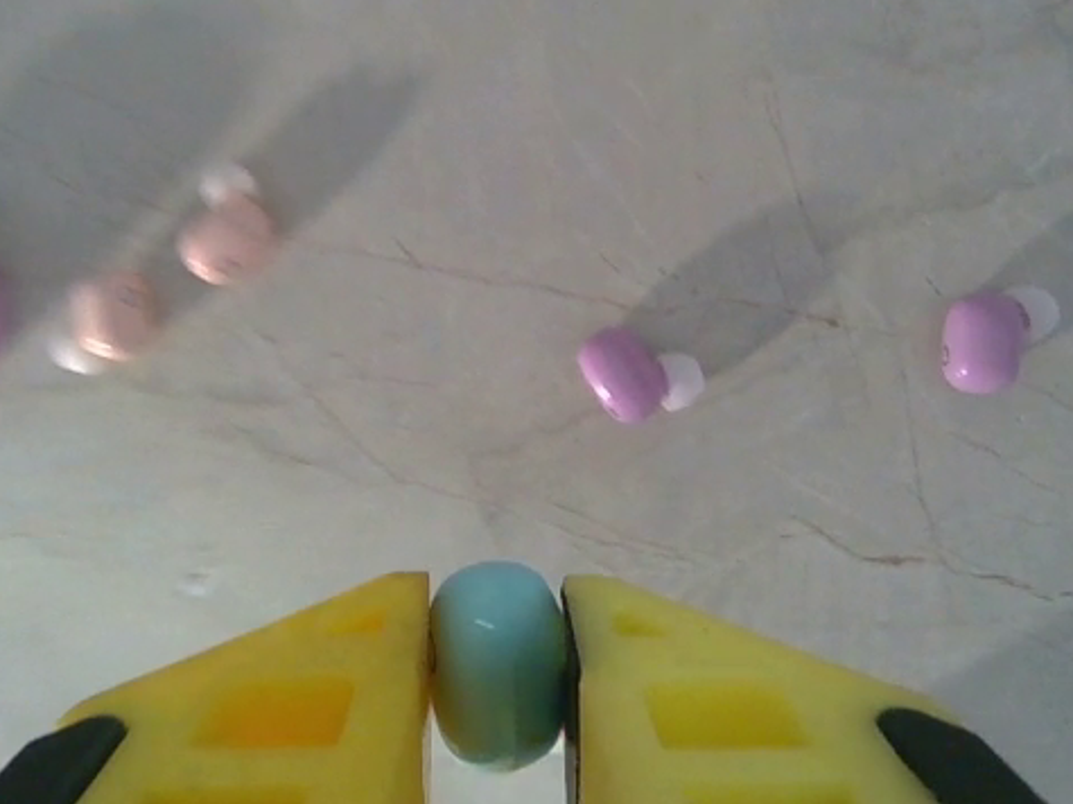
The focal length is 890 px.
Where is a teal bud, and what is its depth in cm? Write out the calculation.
Position in the image: (498, 669)
Edge pixels: (499, 561), (506, 771)
Span in the image = √((506 - 499)² + (771 - 561)²) = 210 px
True span ≈ 1.9 cm
Distance from the camera = focal length · true span / span in the image = 890 · 1.9 / 210 = 8.1 cm
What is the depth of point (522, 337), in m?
0.207
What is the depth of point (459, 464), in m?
0.207
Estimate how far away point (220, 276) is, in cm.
20.6
